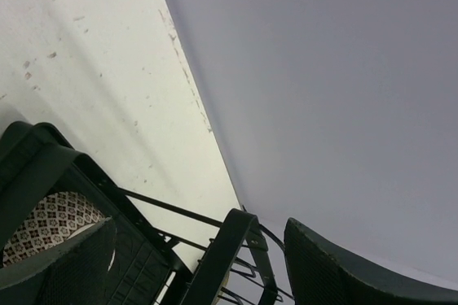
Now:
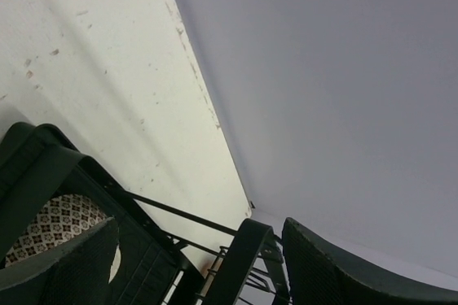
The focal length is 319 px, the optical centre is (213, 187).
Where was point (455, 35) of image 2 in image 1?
[430, 44]
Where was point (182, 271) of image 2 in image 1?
[174, 271]
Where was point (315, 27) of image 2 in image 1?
[302, 34]
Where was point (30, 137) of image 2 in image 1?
[28, 135]
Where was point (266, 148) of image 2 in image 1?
[256, 151]
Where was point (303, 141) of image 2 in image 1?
[292, 145]
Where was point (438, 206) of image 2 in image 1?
[422, 207]
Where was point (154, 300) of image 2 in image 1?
[146, 300]
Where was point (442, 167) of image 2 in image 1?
[424, 170]
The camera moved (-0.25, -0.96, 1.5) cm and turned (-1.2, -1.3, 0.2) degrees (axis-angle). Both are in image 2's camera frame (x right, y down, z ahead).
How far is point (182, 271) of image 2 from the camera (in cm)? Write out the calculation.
In image 1: (174, 271)
Lens distortion: small
Corrected for the turn = (174, 271) rotated by (1.2, 1.3, -0.2) degrees = (182, 264)
Shift in y = 264 − 271 = -7 px, too small to triangulate
Estimated depth ≈ 63.0 cm
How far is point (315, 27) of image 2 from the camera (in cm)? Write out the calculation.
In image 1: (302, 34)
Lens distortion: small
Corrected for the turn = (302, 34) rotated by (1.2, 1.3, -0.2) degrees = (310, 24)
Shift in x = 310 − 315 = -5 px, too small to triangulate
Estimated depth ≈ 41.4 cm
